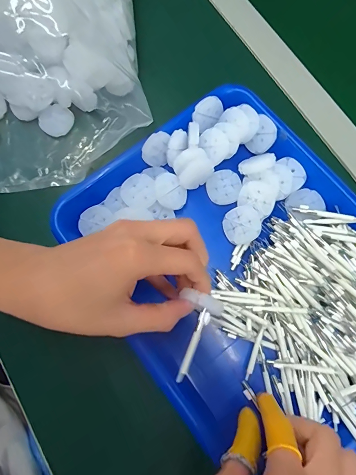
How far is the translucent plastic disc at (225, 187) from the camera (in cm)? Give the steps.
Edges: (205, 186), (241, 186)
Real size ≈ 3.7 cm
Size in the image = 241 − 205 = 36 px
Focal length ≈ 320 px
Depth = focal length × real size ÷ size in the image = 320 × 3.7 ÷ 36 = 32.9 cm
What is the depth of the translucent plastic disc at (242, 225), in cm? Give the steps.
Edges: (242, 205), (242, 244)
Real size ≈ 3.8 cm
Size in the image = 244 − 205 = 39 px
Depth = focal length × real size ÷ size in the image = 320 × 3.8 ÷ 39 = 31.2 cm
